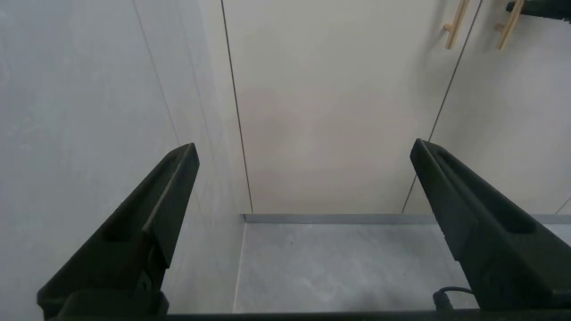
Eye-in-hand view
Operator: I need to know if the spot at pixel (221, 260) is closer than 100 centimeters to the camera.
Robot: Yes.
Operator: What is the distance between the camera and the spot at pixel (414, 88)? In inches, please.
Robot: 20.9 inches.
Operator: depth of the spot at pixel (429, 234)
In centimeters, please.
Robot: 83.8 centimeters.
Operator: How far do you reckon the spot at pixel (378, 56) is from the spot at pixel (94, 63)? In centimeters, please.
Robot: 43.3 centimeters.
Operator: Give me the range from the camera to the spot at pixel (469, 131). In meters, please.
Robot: 0.593 meters.
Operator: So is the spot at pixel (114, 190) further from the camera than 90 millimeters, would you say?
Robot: Yes.
